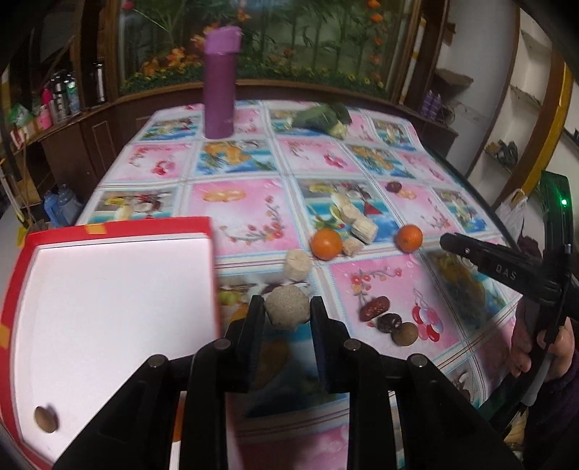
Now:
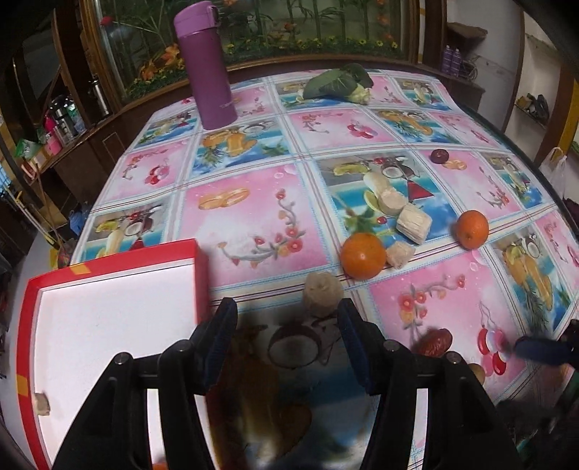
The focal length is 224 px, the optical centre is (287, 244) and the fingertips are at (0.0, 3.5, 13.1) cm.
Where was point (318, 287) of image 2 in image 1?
[295, 258]
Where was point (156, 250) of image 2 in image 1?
[175, 222]
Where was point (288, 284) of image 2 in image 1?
[272, 258]
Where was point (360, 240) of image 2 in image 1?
[326, 232]
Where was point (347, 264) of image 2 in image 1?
[316, 248]
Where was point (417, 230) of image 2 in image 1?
[366, 232]
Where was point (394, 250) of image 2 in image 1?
[348, 242]
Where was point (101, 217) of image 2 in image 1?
[110, 193]
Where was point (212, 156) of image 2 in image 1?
[214, 162]
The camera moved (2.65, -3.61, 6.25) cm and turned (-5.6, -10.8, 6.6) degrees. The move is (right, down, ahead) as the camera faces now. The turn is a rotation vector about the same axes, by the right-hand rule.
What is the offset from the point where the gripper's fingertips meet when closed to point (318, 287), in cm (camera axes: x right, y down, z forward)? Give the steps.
Same point in image 1: (295, 258)
Lens distortion: small
With the camera's turn undone = (295, 258) rotated by (5.6, 10.8, -6.6) degrees = (338, 233)
Disparity in y = 233 - 287 = -54 px
Pixels from centre = 233 - 244 = -11 px
Depth = (focal length * move down - pixels from centre * move ahead) / disparity = (224 * (-3.61) - (-11) * 6.25) / (-54) = (-808.64 - (-68.75)) / (-54) = -739.89 / (-54) = 13.7 cm
Right of the camera = (x - centre x) * depth / focal length = (318 - 287) * 13.7 / 224 = 1.9 cm
Down from the camera = (y - centre y) * depth / focal length = (287 - 244) * 13.7 / 224 = 2.6 cm
Offset = (right, down, depth) - fingertips = (1.9, 2.6, 13.7) - (0.0, 3.5, 13.1) = (1.9, -0.9, 0.6) cm
Between the fingers? maybe
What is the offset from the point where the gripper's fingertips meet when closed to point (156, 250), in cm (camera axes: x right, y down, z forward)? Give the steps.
Same point in image 1: (175, 222)
Lens distortion: large, but it has little effect on this depth
With the camera's turn undone = (175, 222) rotated by (5.6, 10.8, -6.6) degrees = (220, 212)
Disparity in x = 220 - 156 = 64 px
Pixels from centre = 220 - 287 = -67 px
Depth = (focal length * move right - pixels from centre * move ahead) / disparity = (224 * 2.65 - (-67) * 6.25) / 64 = (593.6 - (-418.75)) / 64 = 1012.35 / 64 = 15.8 cm
Right of the camera ≈ -10.5 cm
Down from the camera ≈ 0.5 cm
Offset = (right, down, depth) - fingertips = (-10.5, 0.5, 15.8) - (0.0, 3.5, 13.1) = (-10.5, -3.0, 2.7) cm
Between the fingers? no
